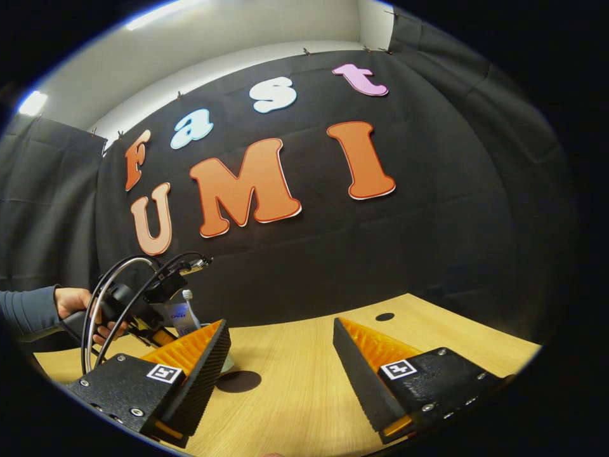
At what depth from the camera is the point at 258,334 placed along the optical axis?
1.642 ft

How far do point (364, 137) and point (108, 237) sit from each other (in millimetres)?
1354

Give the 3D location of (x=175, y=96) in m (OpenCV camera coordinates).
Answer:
(-0.710, -0.904, 0.753)

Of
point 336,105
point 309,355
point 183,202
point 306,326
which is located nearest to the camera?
point 309,355

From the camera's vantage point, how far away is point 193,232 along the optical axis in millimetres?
667

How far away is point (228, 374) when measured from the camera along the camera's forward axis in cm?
26.9

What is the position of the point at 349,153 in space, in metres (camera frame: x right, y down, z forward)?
(0.142, -0.255, 0.564)

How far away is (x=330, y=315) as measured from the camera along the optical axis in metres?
0.576

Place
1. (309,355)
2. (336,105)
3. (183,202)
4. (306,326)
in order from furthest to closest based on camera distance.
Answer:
1. (183,202)
2. (336,105)
3. (306,326)
4. (309,355)

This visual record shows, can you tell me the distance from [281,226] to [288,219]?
0.105ft

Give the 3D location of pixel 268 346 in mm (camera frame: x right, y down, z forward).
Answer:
(-76, 321, 402)

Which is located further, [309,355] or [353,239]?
[353,239]

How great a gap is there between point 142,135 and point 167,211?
2.073 ft

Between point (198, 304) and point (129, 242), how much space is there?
1.793 feet

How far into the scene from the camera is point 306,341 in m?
0.409

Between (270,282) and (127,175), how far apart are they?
3.341ft

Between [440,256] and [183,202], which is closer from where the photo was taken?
[440,256]

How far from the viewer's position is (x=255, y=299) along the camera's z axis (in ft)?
2.032

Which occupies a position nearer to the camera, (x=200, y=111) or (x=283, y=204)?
(x=283, y=204)

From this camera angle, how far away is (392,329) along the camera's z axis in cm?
35.7

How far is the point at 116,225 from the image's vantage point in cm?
74.0

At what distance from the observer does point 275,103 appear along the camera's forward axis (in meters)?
0.626

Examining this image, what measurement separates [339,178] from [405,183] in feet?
0.663
